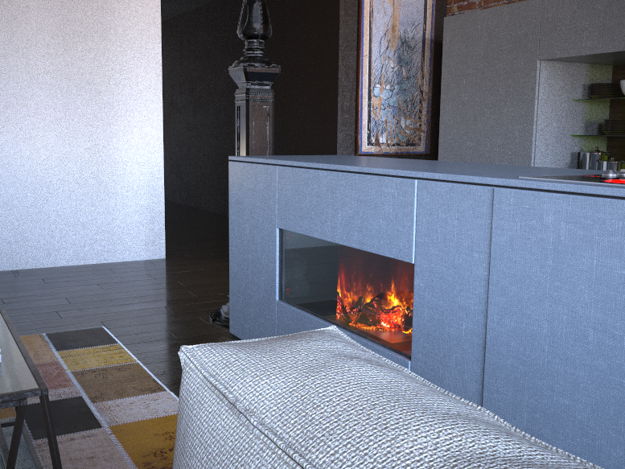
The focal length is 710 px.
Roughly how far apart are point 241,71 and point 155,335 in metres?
1.31

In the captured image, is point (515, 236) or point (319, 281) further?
point (319, 281)

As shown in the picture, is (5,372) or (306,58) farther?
(306,58)

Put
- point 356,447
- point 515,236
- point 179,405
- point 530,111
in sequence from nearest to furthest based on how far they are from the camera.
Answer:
point 356,447, point 179,405, point 515,236, point 530,111

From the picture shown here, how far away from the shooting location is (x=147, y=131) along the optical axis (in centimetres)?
517

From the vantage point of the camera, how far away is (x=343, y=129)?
600cm

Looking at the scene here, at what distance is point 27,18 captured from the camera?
468 centimetres

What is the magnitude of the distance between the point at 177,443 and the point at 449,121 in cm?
474

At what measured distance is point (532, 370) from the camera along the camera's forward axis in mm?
1720

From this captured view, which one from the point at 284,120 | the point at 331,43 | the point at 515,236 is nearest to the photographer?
the point at 515,236

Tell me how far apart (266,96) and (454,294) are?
6.04 feet

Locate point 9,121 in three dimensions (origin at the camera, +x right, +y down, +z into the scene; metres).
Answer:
(-2.02, -0.75, 4.70)

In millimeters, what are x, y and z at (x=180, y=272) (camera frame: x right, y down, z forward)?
(-900, 258, 4836)

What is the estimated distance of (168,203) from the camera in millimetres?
9508

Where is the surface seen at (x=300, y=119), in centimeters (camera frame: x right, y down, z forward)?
(-11, -105, 651)

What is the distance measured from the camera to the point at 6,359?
1.67m

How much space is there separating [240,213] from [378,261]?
3.41 feet

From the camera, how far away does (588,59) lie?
4.58 metres

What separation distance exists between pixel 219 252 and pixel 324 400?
494 cm

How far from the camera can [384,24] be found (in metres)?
6.01

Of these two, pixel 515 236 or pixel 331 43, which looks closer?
pixel 515 236

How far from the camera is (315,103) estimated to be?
20.5 ft

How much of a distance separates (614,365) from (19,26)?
4.37 meters
